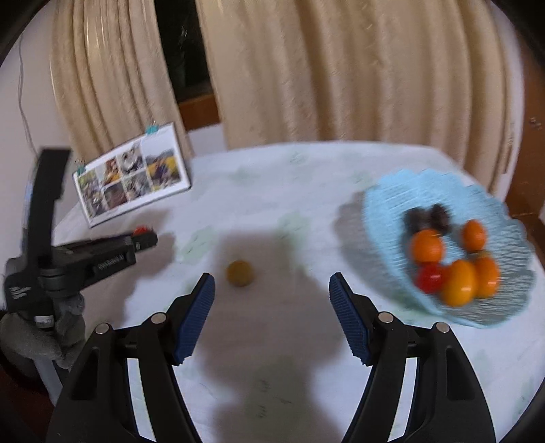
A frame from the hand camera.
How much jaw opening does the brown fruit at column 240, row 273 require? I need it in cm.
I'd estimate 2.8 cm.
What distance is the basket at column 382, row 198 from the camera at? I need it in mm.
Looks like 203 mm.
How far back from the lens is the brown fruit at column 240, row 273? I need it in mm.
193 mm.
